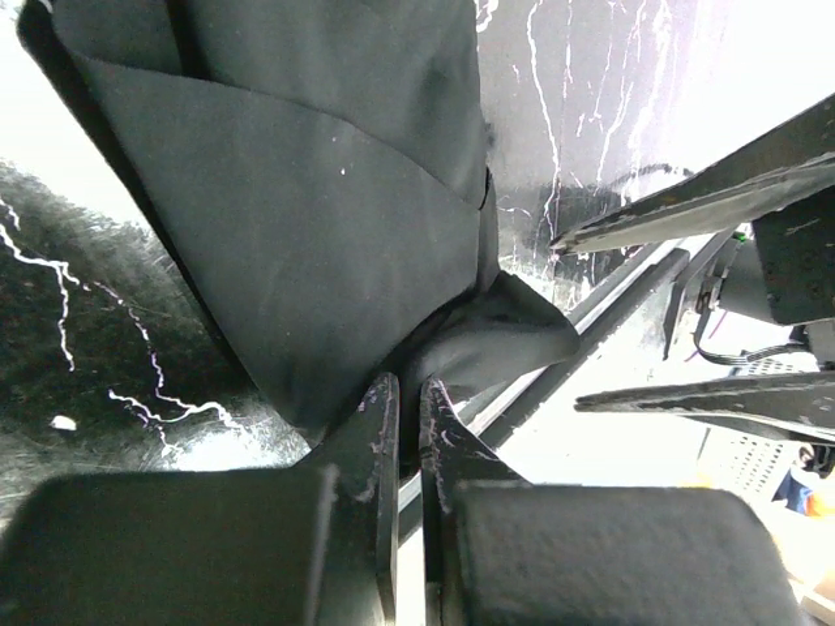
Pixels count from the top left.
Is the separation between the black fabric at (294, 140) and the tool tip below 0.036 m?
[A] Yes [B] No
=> B
